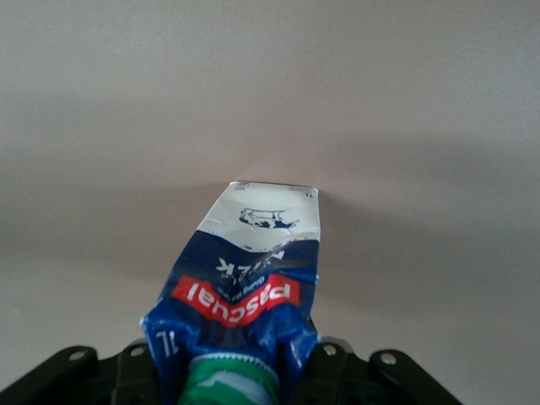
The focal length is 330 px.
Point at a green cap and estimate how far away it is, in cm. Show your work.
Position in the image: (222, 379)
Opposite edges: (187, 378), (276, 378)
Span in the image = 276 - 187 = 89 px
Actual span ≈ 2.8 cm
Distance = focal length · actual span / span in the image = 330 · 2.8 / 89 = 10.4 cm
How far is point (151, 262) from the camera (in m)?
0.316
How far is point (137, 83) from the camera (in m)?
0.261
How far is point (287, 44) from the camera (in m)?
0.241
